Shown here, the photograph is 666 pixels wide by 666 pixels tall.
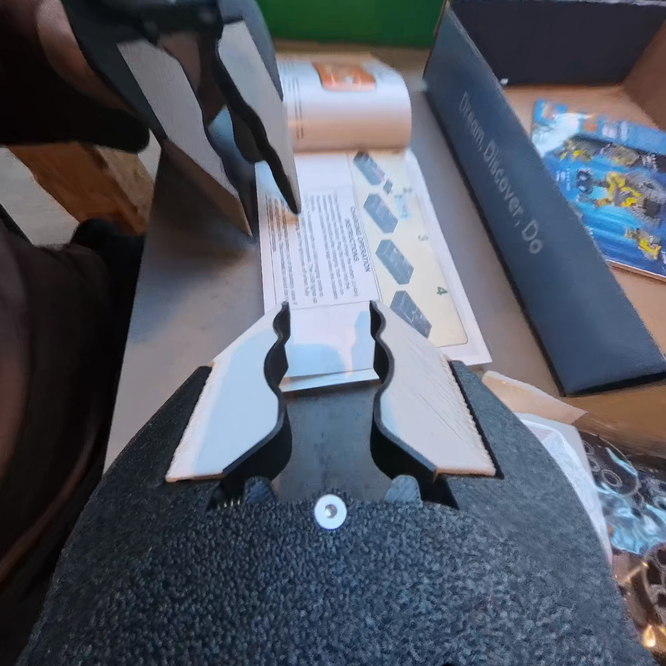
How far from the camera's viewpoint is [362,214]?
21.0cm

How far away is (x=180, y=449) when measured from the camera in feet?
0.218

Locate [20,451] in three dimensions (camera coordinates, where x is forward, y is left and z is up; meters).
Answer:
(0.157, 0.176, -0.067)

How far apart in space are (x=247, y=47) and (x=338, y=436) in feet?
0.745

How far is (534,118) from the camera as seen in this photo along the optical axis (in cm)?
26.5

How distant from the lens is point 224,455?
0.214 feet

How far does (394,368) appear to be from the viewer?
0.303ft

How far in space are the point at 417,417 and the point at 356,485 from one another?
3.50 inches

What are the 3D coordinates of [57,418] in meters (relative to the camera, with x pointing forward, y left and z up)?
(0.180, 0.177, -0.055)

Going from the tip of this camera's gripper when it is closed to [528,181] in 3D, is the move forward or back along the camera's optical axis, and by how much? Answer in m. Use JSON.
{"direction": "forward", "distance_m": 0.019}

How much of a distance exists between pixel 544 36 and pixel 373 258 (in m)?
0.285

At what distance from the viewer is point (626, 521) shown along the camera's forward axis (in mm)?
110

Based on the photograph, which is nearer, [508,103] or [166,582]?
[166,582]

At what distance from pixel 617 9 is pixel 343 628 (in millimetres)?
466

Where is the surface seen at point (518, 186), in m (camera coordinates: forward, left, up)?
(0.180, -0.120, 0.095)

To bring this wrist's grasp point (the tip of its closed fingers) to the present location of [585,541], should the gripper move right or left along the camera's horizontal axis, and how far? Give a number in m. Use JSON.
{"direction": "right", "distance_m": 0.047}

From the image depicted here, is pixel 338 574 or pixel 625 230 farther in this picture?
pixel 625 230

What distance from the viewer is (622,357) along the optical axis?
13.3 cm

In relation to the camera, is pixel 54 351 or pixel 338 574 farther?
pixel 54 351

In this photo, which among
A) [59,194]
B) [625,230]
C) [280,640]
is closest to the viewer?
[280,640]

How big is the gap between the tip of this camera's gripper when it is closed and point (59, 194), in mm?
988

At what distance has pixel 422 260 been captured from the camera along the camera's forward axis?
198 mm

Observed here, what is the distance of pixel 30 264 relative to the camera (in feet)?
0.657

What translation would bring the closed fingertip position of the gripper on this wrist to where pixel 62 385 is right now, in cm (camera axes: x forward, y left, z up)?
(3.4, 18.1, -4.9)

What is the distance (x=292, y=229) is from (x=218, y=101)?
0.340 ft

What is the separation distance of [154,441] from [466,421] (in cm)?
7.9

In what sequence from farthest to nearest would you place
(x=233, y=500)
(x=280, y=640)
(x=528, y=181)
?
(x=528, y=181) → (x=233, y=500) → (x=280, y=640)
